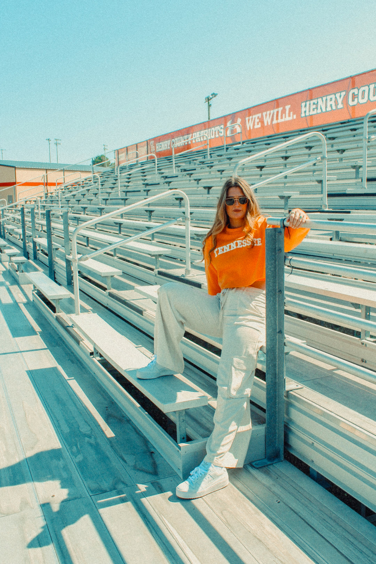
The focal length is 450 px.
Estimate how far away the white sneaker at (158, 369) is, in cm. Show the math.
Edge pixels: (137, 377), (173, 370)
Real size across the view ≈ 18.4 cm
Apparent size = √((173 − 137)² + (377 − 370)²) = 37 px
Distance = focal length × real size / apparent size = 450 × 18.4 / 37 = 223.8 cm
